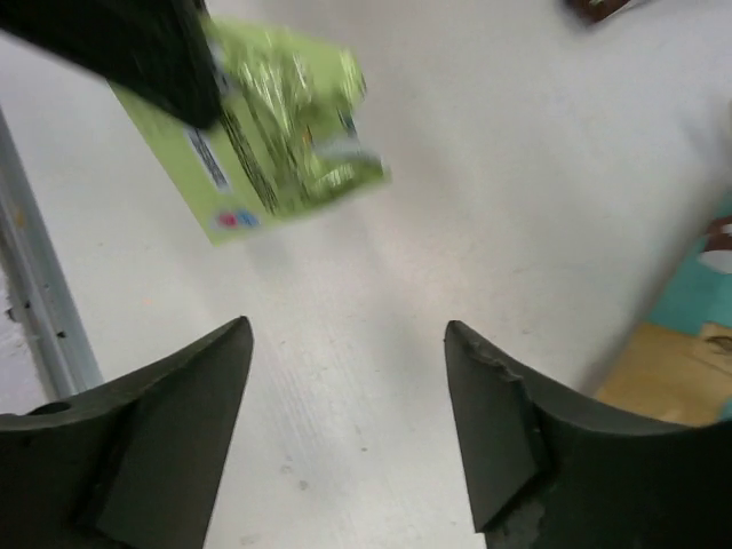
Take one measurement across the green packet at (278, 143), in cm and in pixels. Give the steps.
Physical span ≈ 7.1 cm
Edge pixels: (206, 33), (320, 207)
Span in the image = √((320 - 206)² + (207 - 33)²) = 208 px
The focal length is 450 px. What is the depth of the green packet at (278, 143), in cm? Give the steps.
Distance = focal length × physical span / span in the image = 450 × 7.1 / 208 = 15.4 cm
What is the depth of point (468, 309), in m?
0.30
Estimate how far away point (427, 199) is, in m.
0.31
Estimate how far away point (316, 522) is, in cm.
29.4
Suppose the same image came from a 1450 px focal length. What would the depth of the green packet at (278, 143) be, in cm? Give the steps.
Distance = focal length × physical span / span in the image = 1450 × 7.1 / 208 = 49.5 cm
